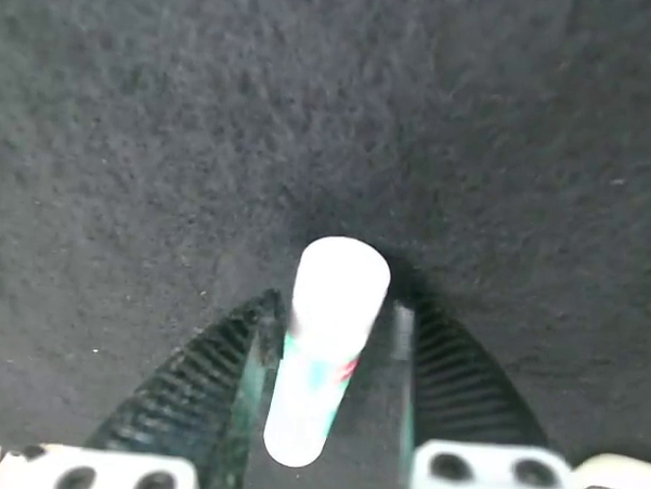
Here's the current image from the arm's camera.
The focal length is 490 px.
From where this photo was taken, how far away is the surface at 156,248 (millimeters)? Approx. 133mm.
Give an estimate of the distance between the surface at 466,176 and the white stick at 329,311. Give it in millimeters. Approx. 44mm.
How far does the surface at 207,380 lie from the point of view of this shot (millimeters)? Approx. 98mm.
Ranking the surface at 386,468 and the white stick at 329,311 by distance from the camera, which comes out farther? The surface at 386,468.
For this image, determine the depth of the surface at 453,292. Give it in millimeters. Approx. 122mm.
